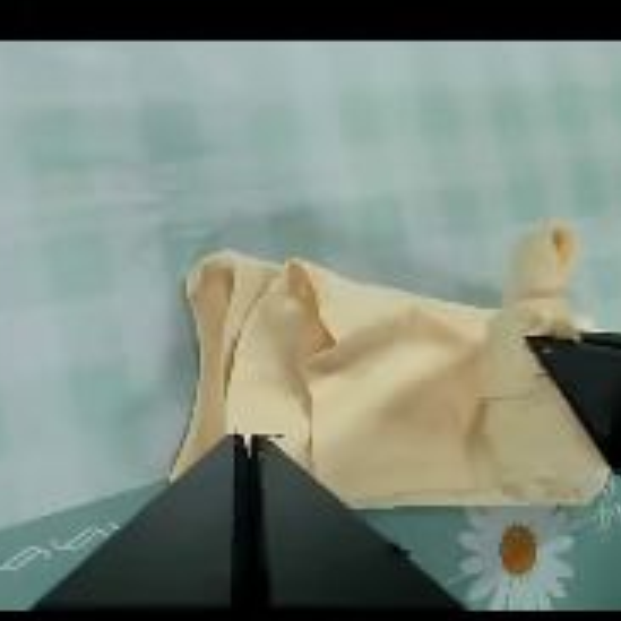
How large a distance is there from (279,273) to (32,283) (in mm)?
165

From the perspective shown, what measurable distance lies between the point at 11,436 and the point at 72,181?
155 millimetres

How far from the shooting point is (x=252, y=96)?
0.564 metres

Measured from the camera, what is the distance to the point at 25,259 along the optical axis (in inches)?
18.23

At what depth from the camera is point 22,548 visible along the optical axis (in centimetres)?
43.8

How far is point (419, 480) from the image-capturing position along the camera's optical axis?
572 mm

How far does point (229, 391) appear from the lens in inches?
20.53

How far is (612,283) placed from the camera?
2.422ft

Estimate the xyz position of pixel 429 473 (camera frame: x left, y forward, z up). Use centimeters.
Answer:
(-8.3, 57.5, -11.5)

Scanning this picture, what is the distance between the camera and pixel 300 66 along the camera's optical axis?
590 mm

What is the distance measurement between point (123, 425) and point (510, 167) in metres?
0.394

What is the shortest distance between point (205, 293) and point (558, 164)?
0.365 metres

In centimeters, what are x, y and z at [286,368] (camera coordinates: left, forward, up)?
(1.6, 54.3, -3.8)

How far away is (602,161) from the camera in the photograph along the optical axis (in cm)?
75.5

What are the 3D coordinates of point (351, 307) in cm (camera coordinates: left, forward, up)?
(-2.8, 55.9, 0.2)

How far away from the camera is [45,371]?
18.11 inches

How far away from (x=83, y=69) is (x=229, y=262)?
15.0cm

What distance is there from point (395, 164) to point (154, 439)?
0.920ft
